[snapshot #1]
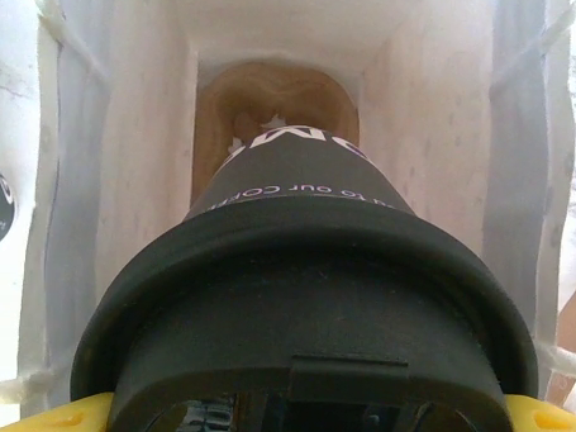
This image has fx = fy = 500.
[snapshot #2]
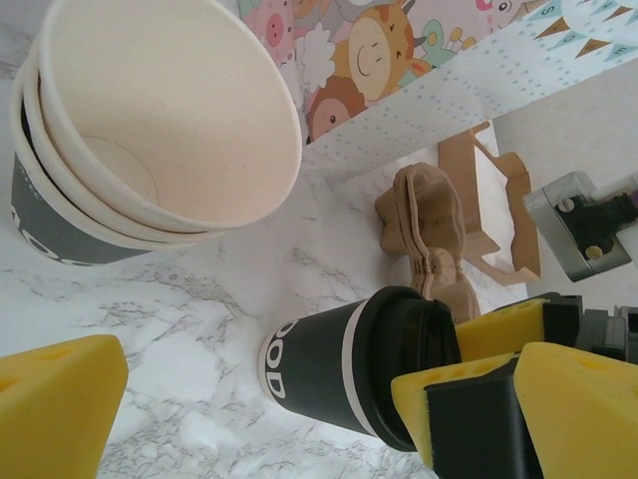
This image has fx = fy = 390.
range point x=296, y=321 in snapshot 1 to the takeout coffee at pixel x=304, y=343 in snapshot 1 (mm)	4
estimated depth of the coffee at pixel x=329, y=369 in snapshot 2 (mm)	217
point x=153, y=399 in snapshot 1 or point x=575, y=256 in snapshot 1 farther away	point x=575, y=256 in snapshot 1
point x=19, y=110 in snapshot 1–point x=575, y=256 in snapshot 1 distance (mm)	437
